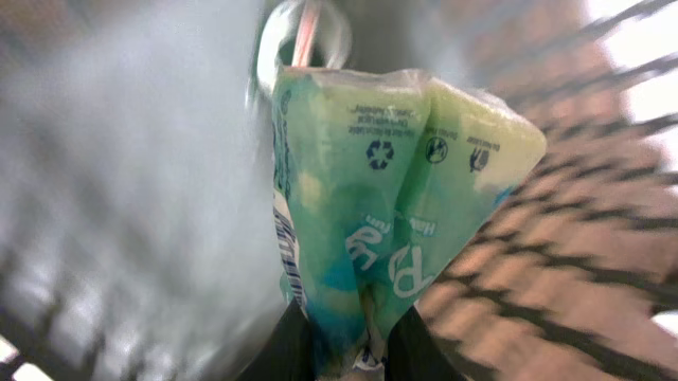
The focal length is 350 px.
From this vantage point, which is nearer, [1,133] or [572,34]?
[1,133]

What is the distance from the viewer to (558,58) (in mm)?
228

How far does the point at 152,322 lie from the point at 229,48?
0.624 feet

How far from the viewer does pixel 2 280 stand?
0.20 meters

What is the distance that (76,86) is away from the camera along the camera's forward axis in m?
0.20

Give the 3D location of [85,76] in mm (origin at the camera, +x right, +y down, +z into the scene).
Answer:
(-152, -68, 202)

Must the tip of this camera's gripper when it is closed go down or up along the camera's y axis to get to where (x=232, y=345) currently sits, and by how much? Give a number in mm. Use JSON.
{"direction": "down", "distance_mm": 77}

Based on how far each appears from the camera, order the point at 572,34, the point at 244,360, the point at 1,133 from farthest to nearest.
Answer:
the point at 244,360
the point at 572,34
the point at 1,133

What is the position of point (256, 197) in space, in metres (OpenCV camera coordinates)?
(-0.059, 0.004, 0.242)

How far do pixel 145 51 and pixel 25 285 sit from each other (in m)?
0.16

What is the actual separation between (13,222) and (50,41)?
106mm

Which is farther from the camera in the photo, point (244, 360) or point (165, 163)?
point (244, 360)

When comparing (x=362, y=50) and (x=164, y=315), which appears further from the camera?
(x=362, y=50)

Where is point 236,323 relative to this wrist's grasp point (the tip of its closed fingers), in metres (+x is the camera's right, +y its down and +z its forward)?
(-0.074, 0.061, 0.151)

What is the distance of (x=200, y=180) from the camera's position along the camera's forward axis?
0.23m

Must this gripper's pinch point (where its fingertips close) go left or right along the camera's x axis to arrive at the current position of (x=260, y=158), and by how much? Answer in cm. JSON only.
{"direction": "left", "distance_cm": 5.6}

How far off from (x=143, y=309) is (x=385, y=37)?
26.0cm

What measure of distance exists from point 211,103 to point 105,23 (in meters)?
0.07

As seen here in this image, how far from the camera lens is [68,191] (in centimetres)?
20.5

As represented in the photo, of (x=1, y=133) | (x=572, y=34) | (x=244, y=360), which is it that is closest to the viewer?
(x=1, y=133)

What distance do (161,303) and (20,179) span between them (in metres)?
0.11

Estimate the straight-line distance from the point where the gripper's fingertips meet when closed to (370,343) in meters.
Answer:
0.02

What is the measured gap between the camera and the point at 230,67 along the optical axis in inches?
8.99

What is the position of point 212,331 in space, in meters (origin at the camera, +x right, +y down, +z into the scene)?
(-0.091, 0.099, 0.241)

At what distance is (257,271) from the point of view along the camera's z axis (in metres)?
0.25

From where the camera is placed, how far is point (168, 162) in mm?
222

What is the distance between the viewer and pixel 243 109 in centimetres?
23.4
